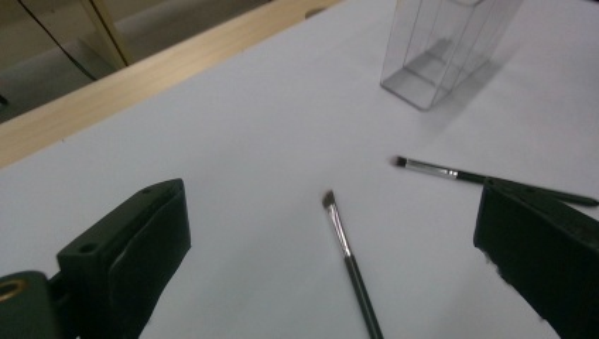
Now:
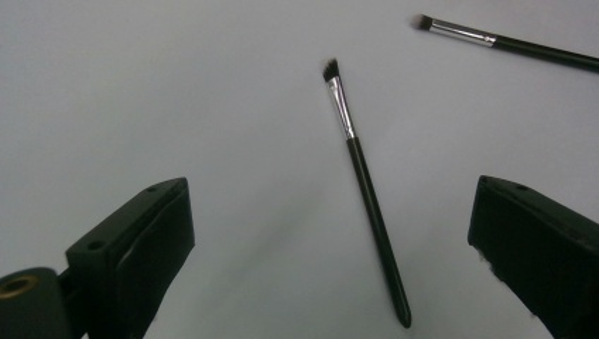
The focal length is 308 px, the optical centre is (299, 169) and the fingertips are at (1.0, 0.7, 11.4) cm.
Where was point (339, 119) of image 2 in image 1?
[337, 240]
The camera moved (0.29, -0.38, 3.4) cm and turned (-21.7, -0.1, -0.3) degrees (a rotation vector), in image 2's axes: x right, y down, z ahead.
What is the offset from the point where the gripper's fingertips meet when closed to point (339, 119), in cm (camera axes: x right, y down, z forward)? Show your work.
In image 1: (337, 240)
Lens distortion: small
Without the rotation = (337, 240) rotated by (21.7, 0.1, 0.3) degrees = (337, 122)
Shift in y = 122 - 119 = 3 px, too small to triangulate
Estimated depth ≈ 18.4 cm
Right of the camera = (x - centre x) · depth / focal length = (339 - 299) · 18.4 / 308 = 2.4 cm
Down from the camera = (y - centre y) · depth / focal length = (119 - 169) · 18.4 / 308 = -3.0 cm
From the fingertips = (right, down, depth) - fingertips = (2.4, -3.0, 18.4) - (1.0, 0.7, 11.4) = (1.4, -3.7, 7.0) cm
Between the fingers? no
